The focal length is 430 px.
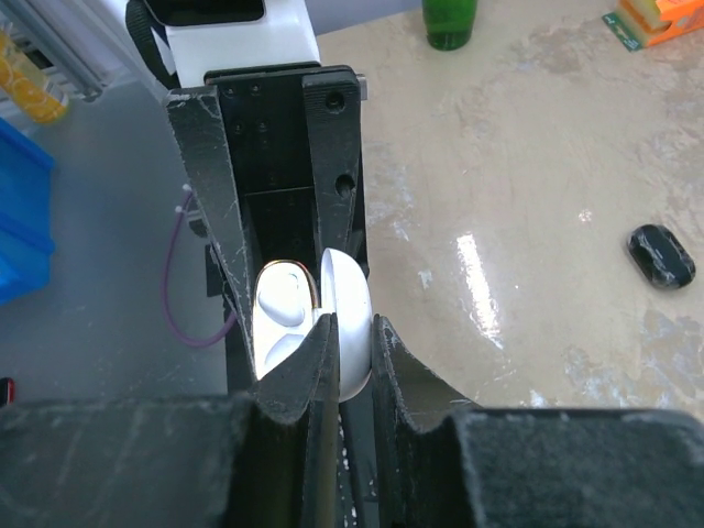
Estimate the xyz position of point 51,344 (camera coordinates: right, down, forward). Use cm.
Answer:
(-35.2, 8.4, 48.7)

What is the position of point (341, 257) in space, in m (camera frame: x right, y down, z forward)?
(-0.007, -0.004, 0.152)

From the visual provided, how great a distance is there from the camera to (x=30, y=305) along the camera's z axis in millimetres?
511

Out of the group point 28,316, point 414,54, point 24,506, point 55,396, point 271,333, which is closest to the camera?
point 24,506

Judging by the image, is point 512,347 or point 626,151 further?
point 626,151

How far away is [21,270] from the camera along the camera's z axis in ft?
1.55

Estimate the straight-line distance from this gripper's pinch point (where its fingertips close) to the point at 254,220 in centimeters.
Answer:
7.4

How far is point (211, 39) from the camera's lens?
167 mm

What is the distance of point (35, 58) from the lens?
1.909 feet

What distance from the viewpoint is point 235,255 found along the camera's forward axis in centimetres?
17.0

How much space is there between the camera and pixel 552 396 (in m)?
0.39

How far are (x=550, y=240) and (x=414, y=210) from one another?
0.15 meters

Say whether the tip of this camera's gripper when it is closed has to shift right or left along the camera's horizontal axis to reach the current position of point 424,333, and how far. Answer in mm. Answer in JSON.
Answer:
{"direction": "right", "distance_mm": 64}

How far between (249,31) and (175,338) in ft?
1.23

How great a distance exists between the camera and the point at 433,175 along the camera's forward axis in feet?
1.63

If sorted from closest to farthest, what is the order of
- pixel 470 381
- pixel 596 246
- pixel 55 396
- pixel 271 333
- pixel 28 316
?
pixel 271 333 < pixel 470 381 < pixel 596 246 < pixel 55 396 < pixel 28 316

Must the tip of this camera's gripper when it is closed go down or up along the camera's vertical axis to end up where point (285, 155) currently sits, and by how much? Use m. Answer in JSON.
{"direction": "up", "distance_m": 0.067}

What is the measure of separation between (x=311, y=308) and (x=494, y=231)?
0.35 meters

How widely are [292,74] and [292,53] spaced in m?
0.01

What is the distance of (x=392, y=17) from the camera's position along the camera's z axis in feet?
2.00

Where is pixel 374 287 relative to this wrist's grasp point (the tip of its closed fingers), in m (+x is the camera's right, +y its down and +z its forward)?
(0.016, 0.000, 0.308)

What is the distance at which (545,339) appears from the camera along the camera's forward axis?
0.41 metres

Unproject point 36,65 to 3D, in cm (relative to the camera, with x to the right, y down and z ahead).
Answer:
(-44.6, -28.2, 58.9)

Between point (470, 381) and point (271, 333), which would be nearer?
point (271, 333)

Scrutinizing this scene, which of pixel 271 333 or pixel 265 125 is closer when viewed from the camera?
pixel 271 333

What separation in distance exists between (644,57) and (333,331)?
58.6 cm

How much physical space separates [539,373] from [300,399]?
373mm
